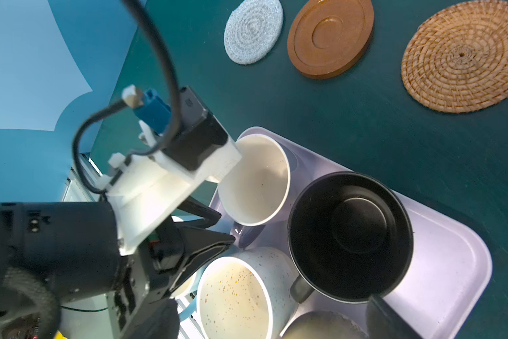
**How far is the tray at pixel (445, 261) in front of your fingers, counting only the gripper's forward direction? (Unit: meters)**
Something like 0.096 m.

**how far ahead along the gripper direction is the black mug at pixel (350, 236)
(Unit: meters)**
Something like 0.135 m.

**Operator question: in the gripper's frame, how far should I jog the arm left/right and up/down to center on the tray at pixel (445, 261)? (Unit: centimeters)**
It's 17.5 cm right and 7.3 cm down in the gripper's frame.

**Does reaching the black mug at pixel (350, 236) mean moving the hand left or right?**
From what I can see, right.

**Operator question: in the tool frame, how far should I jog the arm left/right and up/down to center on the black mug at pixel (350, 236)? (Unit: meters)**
Shift 0.096 m right and 0.076 m down.

